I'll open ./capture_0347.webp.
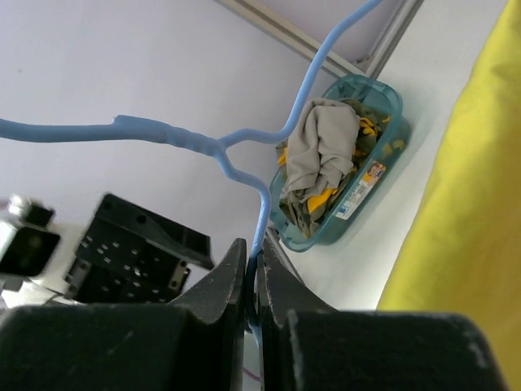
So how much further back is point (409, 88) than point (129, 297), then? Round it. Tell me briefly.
Looks like 34 cm.
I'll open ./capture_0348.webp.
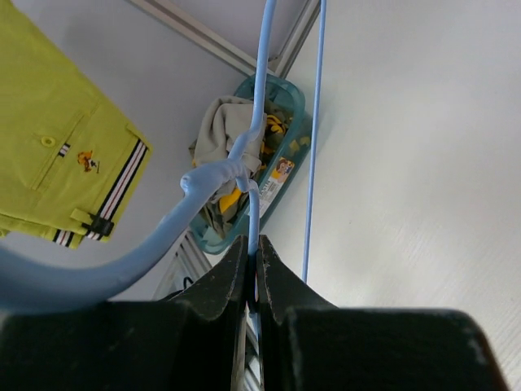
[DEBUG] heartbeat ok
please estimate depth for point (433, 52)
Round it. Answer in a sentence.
That's 47 cm.
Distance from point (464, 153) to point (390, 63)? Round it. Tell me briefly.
Around 21 cm.
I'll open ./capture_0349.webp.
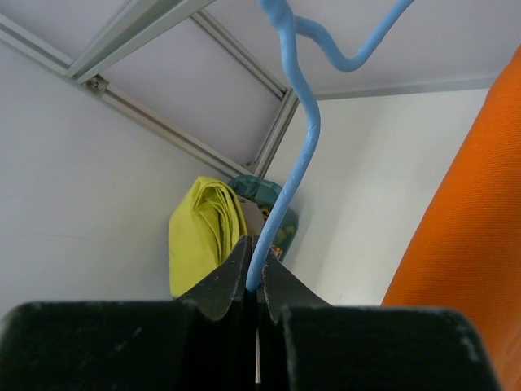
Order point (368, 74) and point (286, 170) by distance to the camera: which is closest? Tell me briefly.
Point (368, 74), by the look of it.
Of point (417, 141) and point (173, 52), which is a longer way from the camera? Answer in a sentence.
Point (173, 52) is farther.
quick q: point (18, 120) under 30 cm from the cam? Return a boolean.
false
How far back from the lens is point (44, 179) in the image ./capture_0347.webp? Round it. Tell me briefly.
About 67 cm.
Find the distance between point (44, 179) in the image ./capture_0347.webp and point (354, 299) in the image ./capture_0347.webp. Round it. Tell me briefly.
Straight line: 67 cm.
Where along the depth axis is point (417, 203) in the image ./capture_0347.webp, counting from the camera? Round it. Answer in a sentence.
The camera is 53 cm from point (417, 203) in the image ./capture_0347.webp.
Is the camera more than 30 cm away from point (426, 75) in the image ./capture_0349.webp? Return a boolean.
true
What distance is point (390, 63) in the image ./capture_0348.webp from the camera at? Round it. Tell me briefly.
Depth: 52 cm.
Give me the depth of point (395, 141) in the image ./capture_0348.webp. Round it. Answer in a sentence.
It's roughly 48 cm from the lens.
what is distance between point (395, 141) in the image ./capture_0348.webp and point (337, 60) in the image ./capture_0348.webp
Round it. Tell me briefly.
Around 24 cm, point to point.
